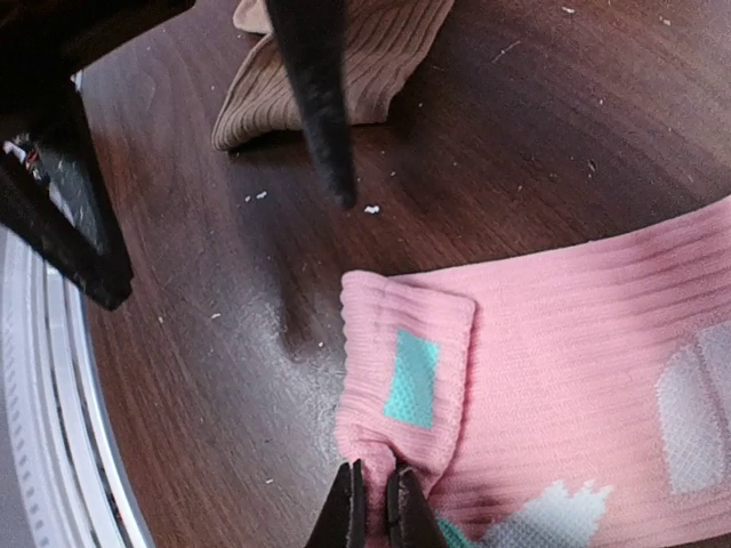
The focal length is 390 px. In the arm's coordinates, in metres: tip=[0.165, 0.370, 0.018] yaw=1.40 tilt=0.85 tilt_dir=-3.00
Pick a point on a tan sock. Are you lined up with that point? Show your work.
Tan sock: pixel (390, 37)
Going straight down, the gripper lands at: (377, 478)
Error right in the picture ~ 0.011 m
Error up in the picture ~ 0.167 m
Picture right, in the arm's axes = (cos(yaw), sin(yaw)) = (cos(1.40), sin(1.40)) = (0.170, 0.985)
Picture up, in the arm's axes = (-sin(yaw), cos(yaw)) = (-0.985, 0.170)
Move = error right * picture right + error up * picture up = 0.011 * (0.170, 0.985) + 0.167 * (-0.985, 0.170) = (-0.163, 0.039) m
New position = tip + move = (0.165, 0.370) + (-0.163, 0.039) = (0.002, 0.409) m
Length of the move = sqrt((-0.163)**2 + 0.039**2) = 0.168 m
Lined up (within 0.02 m)? 0.168 >= 0.02, so no
